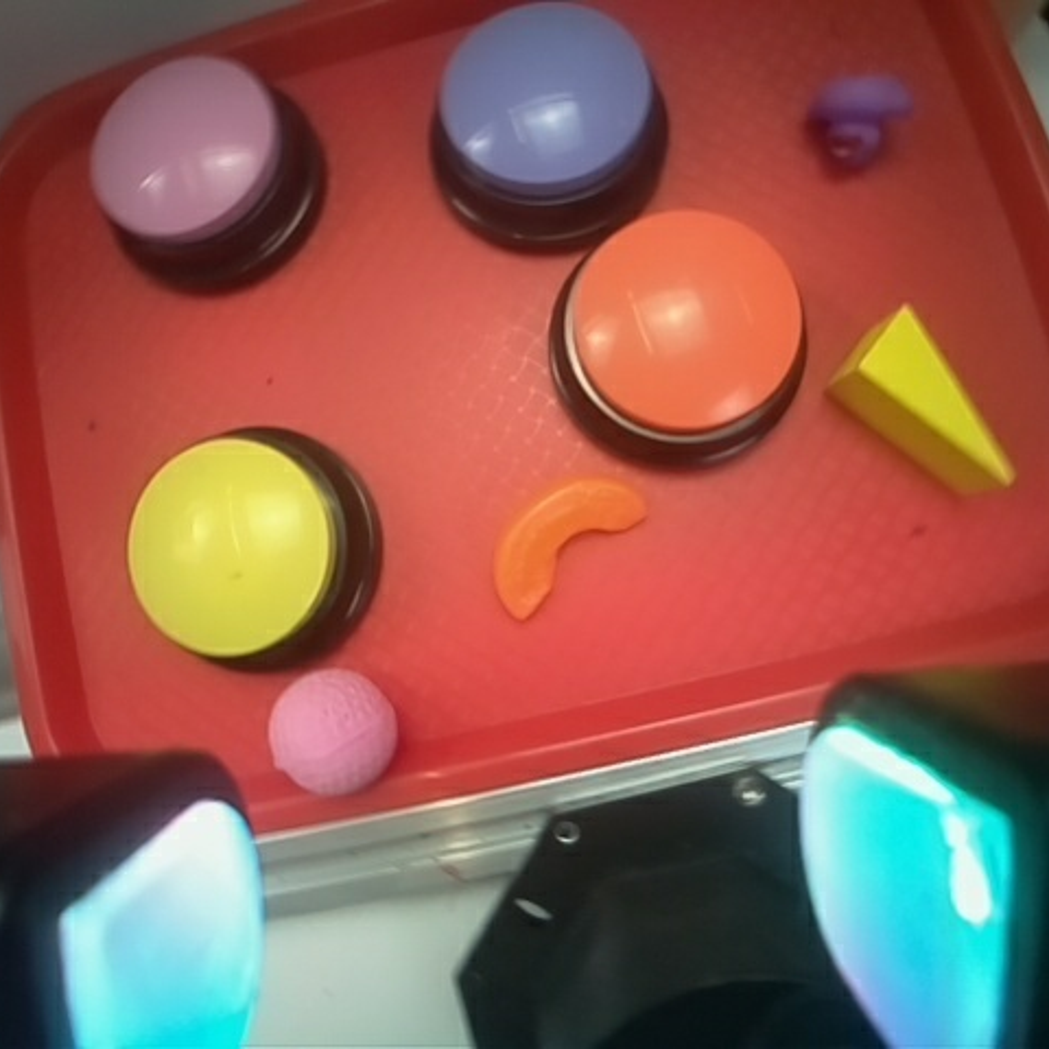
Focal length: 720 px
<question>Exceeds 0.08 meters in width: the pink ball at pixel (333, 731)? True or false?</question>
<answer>false</answer>
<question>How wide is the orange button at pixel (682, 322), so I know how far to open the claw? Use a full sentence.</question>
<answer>The estimated width of the orange button at pixel (682, 322) is 0.073 meters.</answer>
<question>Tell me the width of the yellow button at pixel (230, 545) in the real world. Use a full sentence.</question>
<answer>The width of the yellow button at pixel (230, 545) is 0.070 meters.</answer>
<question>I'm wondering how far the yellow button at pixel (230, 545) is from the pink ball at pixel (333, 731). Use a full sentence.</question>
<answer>The distance of the pink ball at pixel (333, 731) from the yellow button at pixel (230, 545) is about 0.067 meters.</answer>
